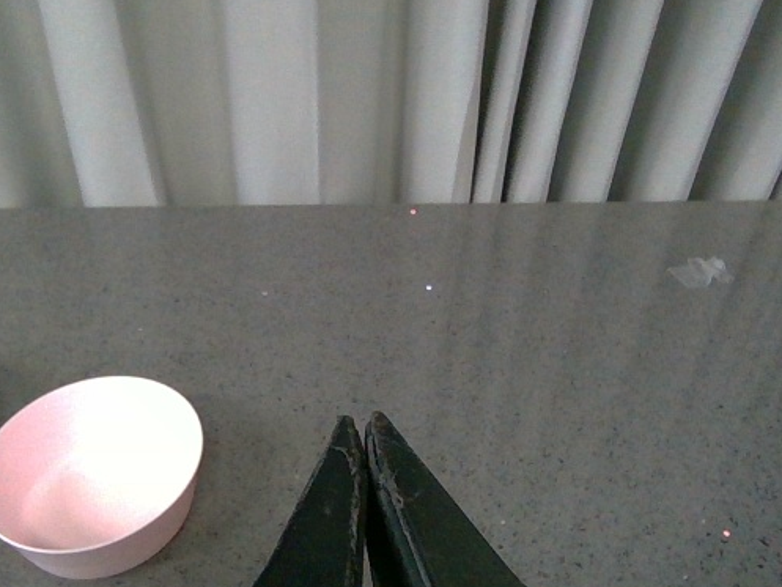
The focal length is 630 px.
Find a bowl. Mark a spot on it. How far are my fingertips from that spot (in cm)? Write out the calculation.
Where the fingertips would meet: pixel (361, 431), depth: about 10.0 cm
Bowl: pixel (85, 479), depth: about 37.4 cm
Ahead = object depth - fingertip depth = 37.4 - 10.0 = 27.4 cm
Right of the fingertips: about -14.3 cm
Down from the fingertips: about 9.0 cm
Straight-line distance = sqrt(ahead^2 + right^2 + down^2) = sqrt(27.4^2 + (-14.3)^2 + 9.0^2) = 32.2 cm
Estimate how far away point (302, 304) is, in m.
0.53
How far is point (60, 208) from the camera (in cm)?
70.3
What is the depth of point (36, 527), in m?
0.34
